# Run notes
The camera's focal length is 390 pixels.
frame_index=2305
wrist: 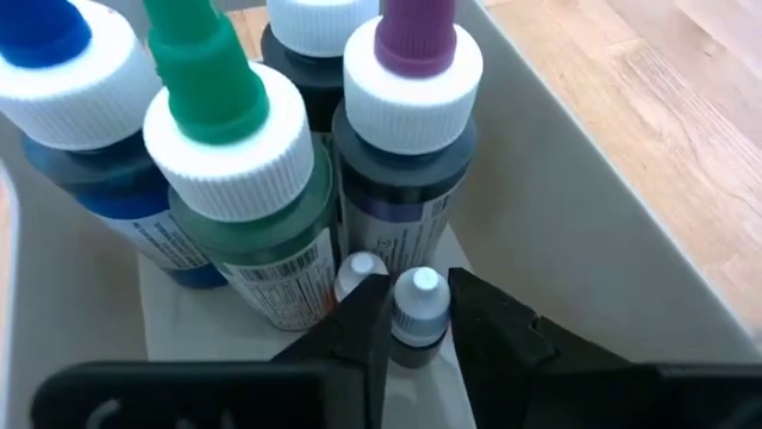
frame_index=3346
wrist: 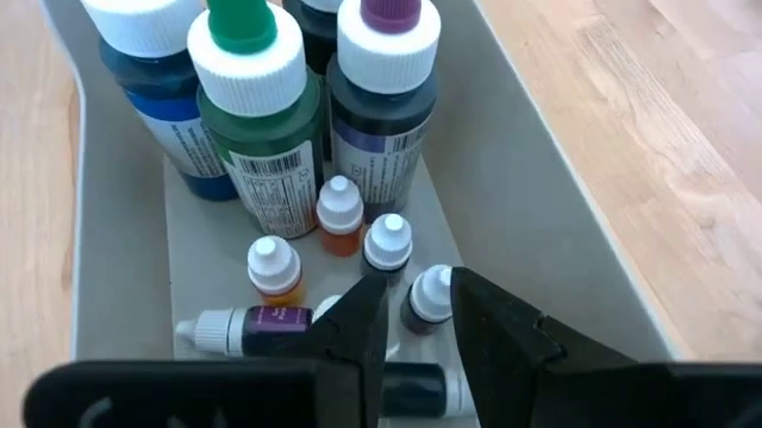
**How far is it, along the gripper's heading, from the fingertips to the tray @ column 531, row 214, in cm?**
Counting only the direction the gripper points, the tray @ column 531, row 214 is ahead of the jaw tips by 2.0 centimetres.

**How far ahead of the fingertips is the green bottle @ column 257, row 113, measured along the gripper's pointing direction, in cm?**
The forward offset of the green bottle @ column 257, row 113 from the gripper's fingertips along the gripper's axis is 0.6 centimetres.

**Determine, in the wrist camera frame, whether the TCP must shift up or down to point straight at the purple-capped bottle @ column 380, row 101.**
For the fingers to point right at the purple-capped bottle @ column 380, row 101, the wrist-cam view says move up.

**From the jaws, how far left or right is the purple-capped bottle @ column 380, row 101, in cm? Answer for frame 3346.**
I need to move sideways to line up with the purple-capped bottle @ column 380, row 101, and the move is 1.1 centimetres to the left.

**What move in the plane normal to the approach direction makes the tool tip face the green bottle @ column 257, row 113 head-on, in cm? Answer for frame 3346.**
In the wrist camera view, aligning the jaws with the green bottle @ column 257, row 113 takes a move of 4.3 centimetres to the left and 4.5 centimetres up.

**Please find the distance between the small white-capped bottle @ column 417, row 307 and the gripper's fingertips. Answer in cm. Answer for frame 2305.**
From the fingertips, the distance to the small white-capped bottle @ column 417, row 307 comes to 1.4 centimetres.

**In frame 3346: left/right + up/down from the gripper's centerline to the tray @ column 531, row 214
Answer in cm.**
The lateral and vertical move bringing the gripper in line with the tray @ column 531, row 214 is 3.7 centimetres to the right and 1.3 centimetres up.

